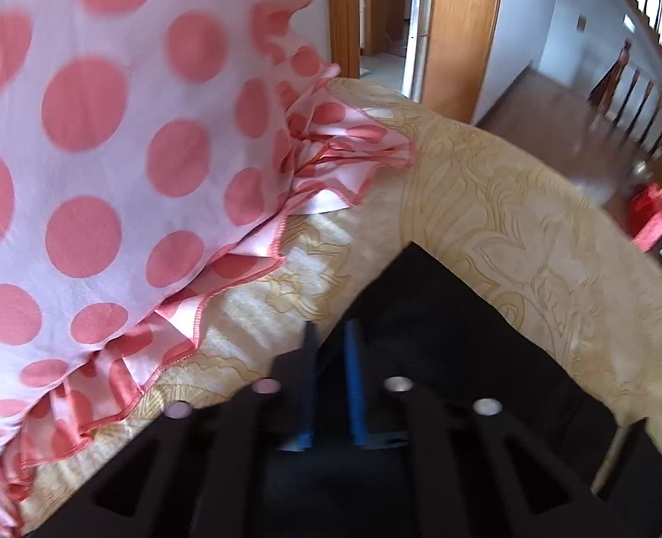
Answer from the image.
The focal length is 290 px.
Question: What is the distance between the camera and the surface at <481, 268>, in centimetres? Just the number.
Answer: 12.0

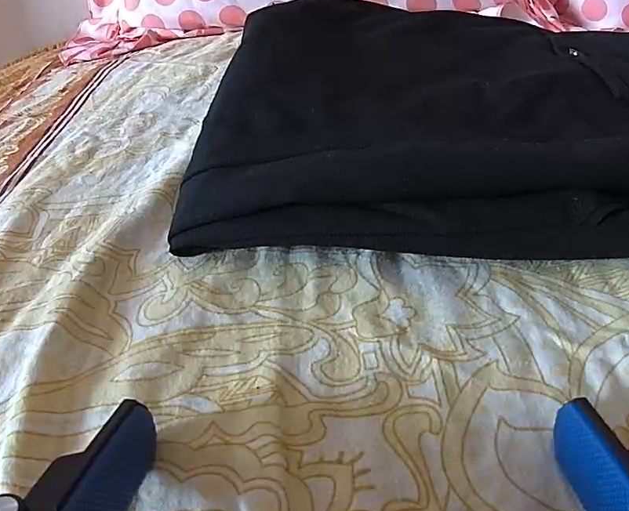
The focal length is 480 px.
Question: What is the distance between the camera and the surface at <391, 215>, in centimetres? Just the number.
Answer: 15.7

